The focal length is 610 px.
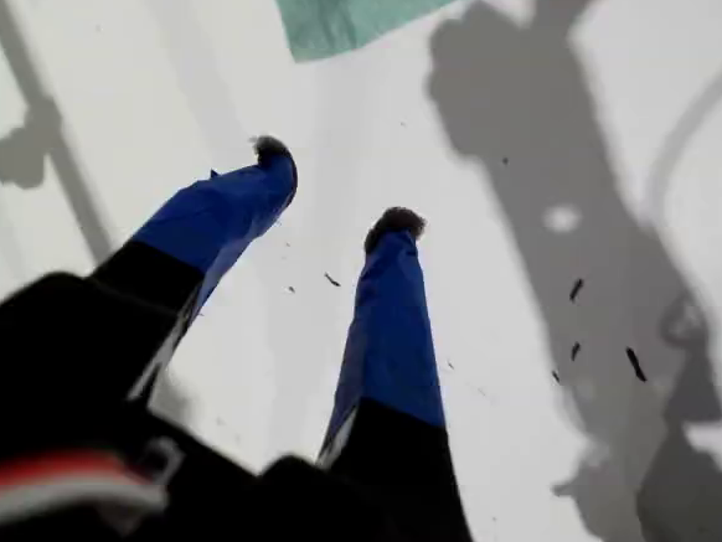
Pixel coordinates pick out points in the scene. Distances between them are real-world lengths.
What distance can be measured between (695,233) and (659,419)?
3.58 inches

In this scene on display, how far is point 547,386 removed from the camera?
0.308 metres

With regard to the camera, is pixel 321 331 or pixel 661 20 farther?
pixel 321 331

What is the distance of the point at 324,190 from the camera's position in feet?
1.093

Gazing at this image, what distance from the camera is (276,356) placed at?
0.390 m

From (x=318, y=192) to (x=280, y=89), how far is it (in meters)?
0.058

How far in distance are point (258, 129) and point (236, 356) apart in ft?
0.506

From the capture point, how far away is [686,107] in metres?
0.241

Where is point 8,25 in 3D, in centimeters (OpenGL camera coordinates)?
(-23.1, 16.1, -40.2)

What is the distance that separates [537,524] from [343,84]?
10.22 inches

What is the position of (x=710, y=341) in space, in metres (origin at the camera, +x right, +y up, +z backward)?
(0.151, -0.031, -0.264)

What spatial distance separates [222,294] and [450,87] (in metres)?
0.201

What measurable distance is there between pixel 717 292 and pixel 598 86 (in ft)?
0.328

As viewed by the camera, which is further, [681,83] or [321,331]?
[321,331]

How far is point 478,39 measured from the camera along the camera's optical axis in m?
0.270

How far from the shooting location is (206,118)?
35.6 centimetres

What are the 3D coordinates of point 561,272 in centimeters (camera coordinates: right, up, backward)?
(9.4, -0.1, -28.5)

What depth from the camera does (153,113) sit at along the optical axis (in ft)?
1.223

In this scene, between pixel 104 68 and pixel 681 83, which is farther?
pixel 104 68

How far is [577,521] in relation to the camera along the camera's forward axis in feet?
1.070

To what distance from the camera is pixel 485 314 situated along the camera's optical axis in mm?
311
